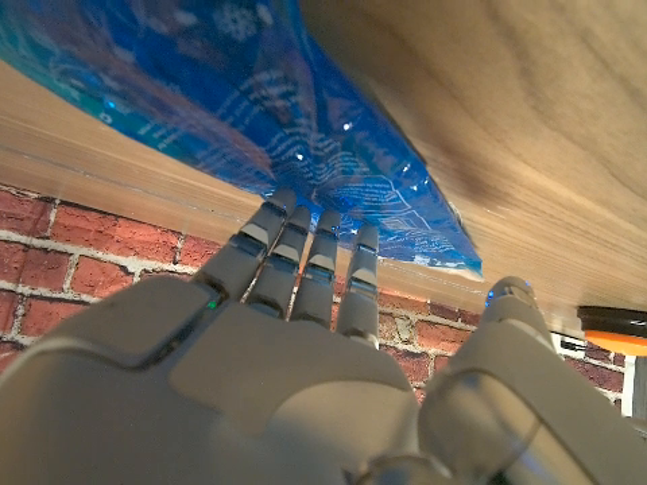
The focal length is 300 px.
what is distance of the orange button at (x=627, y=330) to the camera 30 centimetres.
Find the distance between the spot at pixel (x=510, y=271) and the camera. It's 27 centimetres away.
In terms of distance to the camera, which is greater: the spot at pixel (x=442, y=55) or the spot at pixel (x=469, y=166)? The spot at pixel (x=469, y=166) sits farther back.
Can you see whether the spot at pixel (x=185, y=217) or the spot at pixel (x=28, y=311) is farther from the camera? Farther: the spot at pixel (x=28, y=311)
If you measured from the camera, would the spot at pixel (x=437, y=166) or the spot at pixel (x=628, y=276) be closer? It's the spot at pixel (x=437, y=166).
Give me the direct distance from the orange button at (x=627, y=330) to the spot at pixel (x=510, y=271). Roughly 17 centimetres in a straight line.
